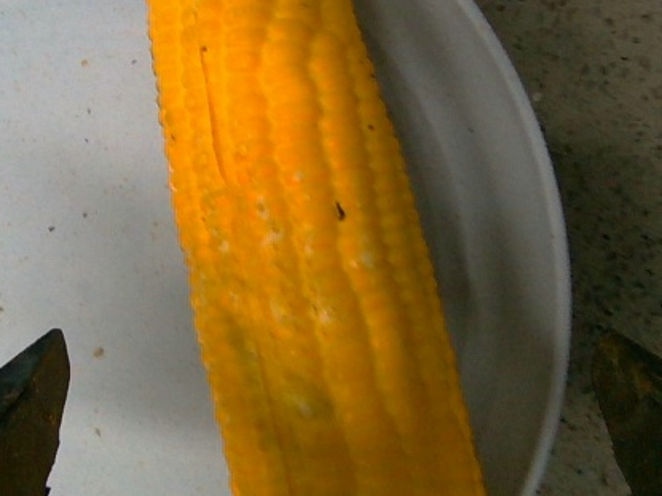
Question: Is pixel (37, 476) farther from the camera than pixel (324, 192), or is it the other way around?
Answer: pixel (324, 192)

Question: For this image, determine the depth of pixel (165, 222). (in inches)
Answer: 6.1

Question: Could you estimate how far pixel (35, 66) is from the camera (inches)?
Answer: 5.9

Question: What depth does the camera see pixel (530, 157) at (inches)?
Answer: 5.1

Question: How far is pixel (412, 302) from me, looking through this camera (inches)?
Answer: 4.6

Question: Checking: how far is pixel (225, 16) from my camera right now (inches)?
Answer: 4.4

